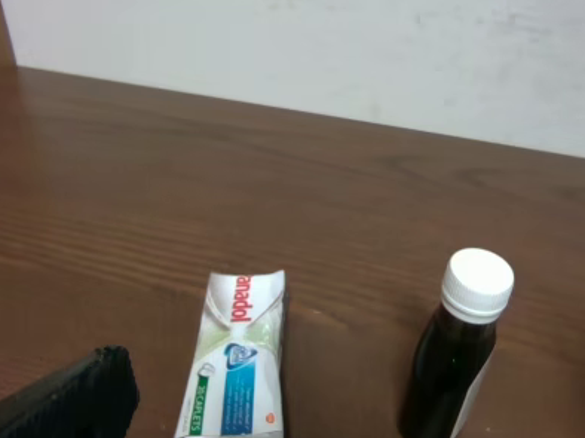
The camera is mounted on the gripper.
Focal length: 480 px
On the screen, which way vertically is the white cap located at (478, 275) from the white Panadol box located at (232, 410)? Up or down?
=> Up.
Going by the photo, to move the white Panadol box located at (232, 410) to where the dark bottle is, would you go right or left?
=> Right.
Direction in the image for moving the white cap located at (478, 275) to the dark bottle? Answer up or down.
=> Down.
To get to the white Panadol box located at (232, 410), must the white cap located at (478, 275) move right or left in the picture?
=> Left.
